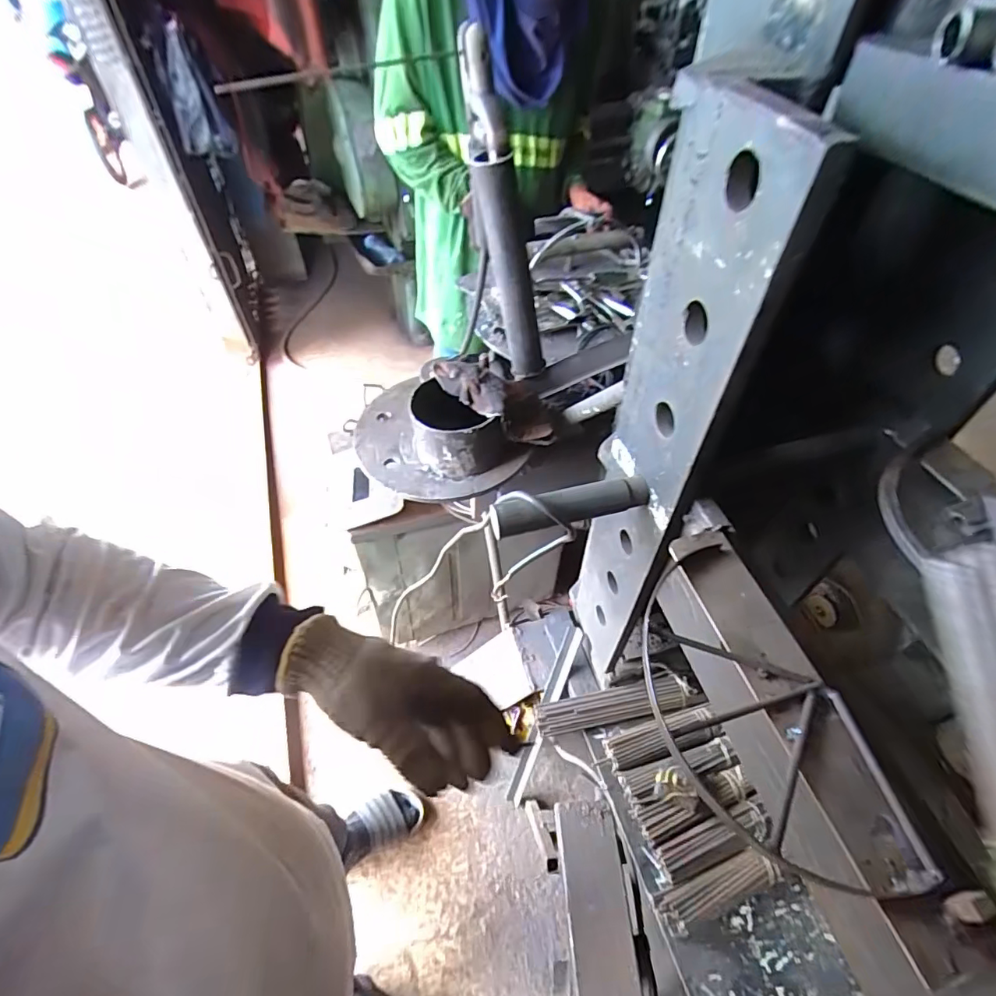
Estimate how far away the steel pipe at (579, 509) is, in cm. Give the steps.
Opposite edges: (489, 520), (649, 490)
True size: about 16.1 cm
Apparent size = sqrt((649 - 489)^2 + (520 - 490)^2) = 163 px
Focal length: about 510 px
Depth = focal length * true size / apparent size = 510 * 16.1 / 163 = 50.4 cm
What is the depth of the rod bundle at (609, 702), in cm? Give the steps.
Opposite edges: (536, 725), (687, 690)
True size: about 26.3 cm
Apparent size = sqrt((687 - 536)^2 + (725 - 690)^2) = 155 px
Depth = focal length * true size / apparent size = 510 * 26.3 / 155 = 86.5 cm
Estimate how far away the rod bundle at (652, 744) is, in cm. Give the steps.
Opposite edges: (606, 752), (714, 717)
True size: about 18.6 cm
Apparent size = sqrt((714 - 606)^2 + (752 - 717)^2) = 114 px
Depth = focal length * true size / apparent size = 510 * 18.6 / 114 = 83.2 cm
